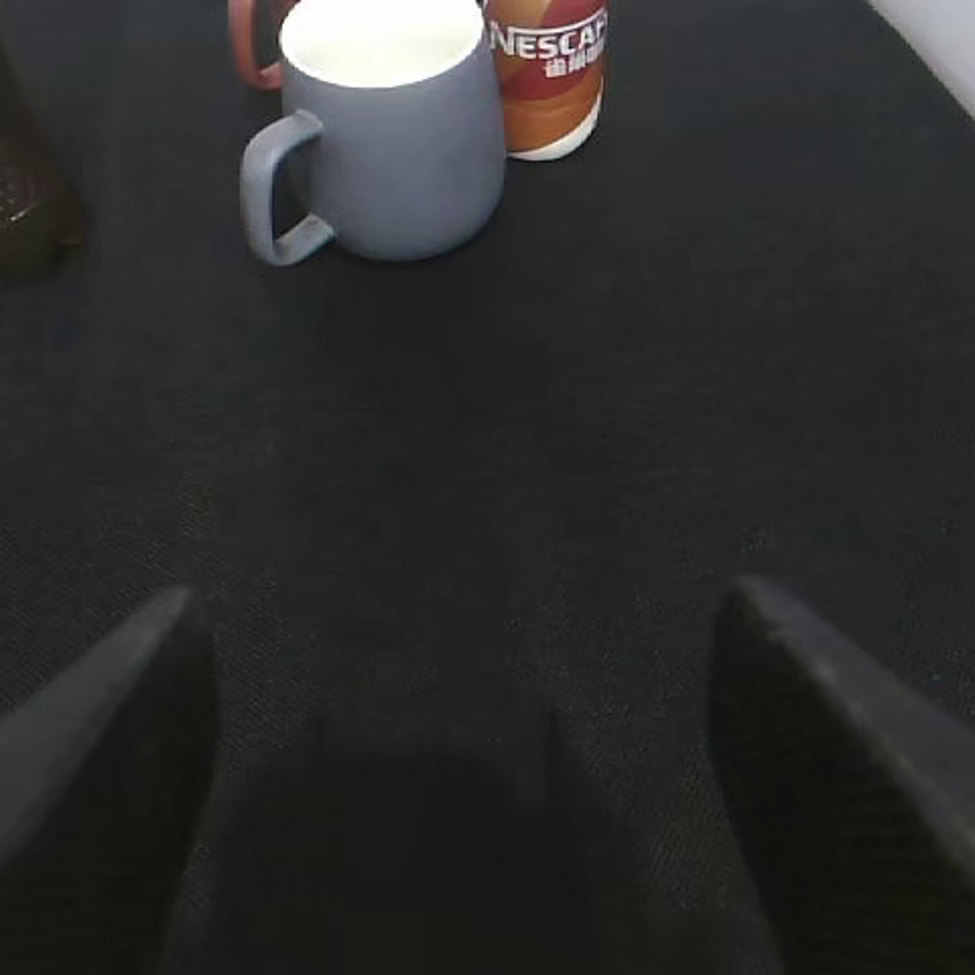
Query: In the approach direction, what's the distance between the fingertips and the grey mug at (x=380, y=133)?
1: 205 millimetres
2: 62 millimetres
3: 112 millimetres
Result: 1: 205 millimetres
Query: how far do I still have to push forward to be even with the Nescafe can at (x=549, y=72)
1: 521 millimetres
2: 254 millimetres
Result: 2: 254 millimetres
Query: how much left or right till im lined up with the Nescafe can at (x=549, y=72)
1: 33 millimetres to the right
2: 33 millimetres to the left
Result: 1: 33 millimetres to the right
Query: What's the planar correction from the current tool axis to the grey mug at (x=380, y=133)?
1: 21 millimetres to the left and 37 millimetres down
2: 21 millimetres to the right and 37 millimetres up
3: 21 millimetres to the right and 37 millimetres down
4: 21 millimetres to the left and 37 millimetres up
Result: 4: 21 millimetres to the left and 37 millimetres up
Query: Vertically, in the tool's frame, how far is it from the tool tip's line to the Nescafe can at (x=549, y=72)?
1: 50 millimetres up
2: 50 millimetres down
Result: 1: 50 millimetres up
